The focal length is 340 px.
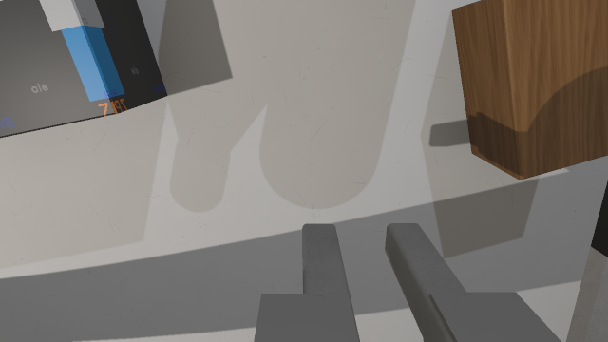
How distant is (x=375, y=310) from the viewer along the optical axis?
0.286 metres

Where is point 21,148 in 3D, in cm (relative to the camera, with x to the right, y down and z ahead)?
(-19.2, -1.5, 23.0)

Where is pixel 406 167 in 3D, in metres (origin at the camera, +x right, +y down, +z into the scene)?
(0.074, -0.002, 0.245)

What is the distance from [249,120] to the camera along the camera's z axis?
22.9 centimetres

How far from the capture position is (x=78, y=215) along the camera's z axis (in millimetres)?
248

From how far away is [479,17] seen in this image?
0.183 metres

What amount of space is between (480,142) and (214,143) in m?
0.178

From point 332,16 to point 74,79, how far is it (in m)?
0.144

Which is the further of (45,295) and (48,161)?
(45,295)

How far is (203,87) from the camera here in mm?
221

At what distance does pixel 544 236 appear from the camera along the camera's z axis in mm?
268

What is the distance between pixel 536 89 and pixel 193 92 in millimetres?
197

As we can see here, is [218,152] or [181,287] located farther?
[181,287]

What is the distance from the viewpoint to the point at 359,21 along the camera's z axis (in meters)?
0.211

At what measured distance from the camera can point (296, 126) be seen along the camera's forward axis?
232mm

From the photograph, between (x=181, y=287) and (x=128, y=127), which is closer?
(x=128, y=127)

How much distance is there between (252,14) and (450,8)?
0.123 metres
